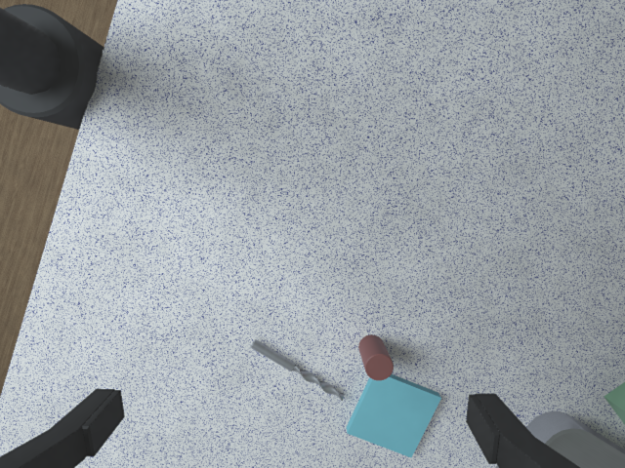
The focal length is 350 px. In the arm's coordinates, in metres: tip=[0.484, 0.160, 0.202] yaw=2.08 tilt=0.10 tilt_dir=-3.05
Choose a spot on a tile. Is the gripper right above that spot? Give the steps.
Tile: pixel (394, 413)
Going straight down, the gripper lands at: (304, 260)
Gap right in the picture ≈ 0.088 m
Gap up in the picture ≈ -0.152 m
Picture right, in the arm's axes = (cos(yaw), sin(yaw)) = (cos(2.08), sin(2.08)) = (-0.487, 0.873)
Picture up, in the arm's axes = (-sin(yaw), cos(yaw)) = (-0.873, -0.487)
Move = gap right × picture right + gap up × picture up = 0.088 × (-0.487, 0.873) + (-0.152) × (-0.873, -0.487) = (0.090, 0.151) m
Goal = tip + move = (0.484, 0.160) + (0.090, 0.151) = (0.574, 0.311) m
Distance to move = √(0.090² + 0.151²) = 0.176 m
Lined up (within 0.02 m)? 0.176 ≥ 0.02, so no
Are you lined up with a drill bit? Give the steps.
Drill bit: pixel (294, 368)
Going straight down, the gripper lands at: (304, 260)
Gap right in the picture ≈ -0.010 m
Gap up in the picture ≈ -0.104 m
Picture right, in the arm's axes = (cos(yaw), sin(yaw)) = (cos(2.08), sin(2.08)) = (-0.487, 0.873)
Picture up, in the arm's axes = (-sin(yaw), cos(yaw)) = (-0.873, -0.487)
Move = gap right × picture right + gap up × picture up = -0.010 × (-0.487, 0.873) + (-0.104) × (-0.873, -0.487) = (0.096, 0.042) m
Goal = tip + move = (0.484, 0.160) + (0.096, 0.042) = (0.580, 0.202) m
Distance to move = √(0.096² + 0.042²) = 0.105 m
Lined up (within 0.02 m)? 0.105 ≥ 0.02, so no
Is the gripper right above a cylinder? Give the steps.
Cylinder: pixel (375, 358)
Going straight down, the gripper lands at: (304, 260)
Gap right in the picture ≈ 0.062 m
Gap up in the picture ≈ -0.078 m
Picture right, in the arm's axes = (cos(yaw), sin(yaw)) = (cos(2.08), sin(2.08)) = (-0.487, 0.873)
Picture up, in the arm's axes = (-sin(yaw), cos(yaw)) = (-0.873, -0.487)
Move = gap right × picture right + gap up × picture up = 0.062 × (-0.487, 0.873) + (-0.078) × (-0.873, -0.487) = (0.038, 0.092) m
Goal = tip + move = (0.484, 0.160) + (0.038, 0.092) = (0.522, 0.252) m
Distance to move = √(0.038² + 0.092²) = 0.100 m
Lined up (within 0.02 m)? 0.100 ≥ 0.02, so no
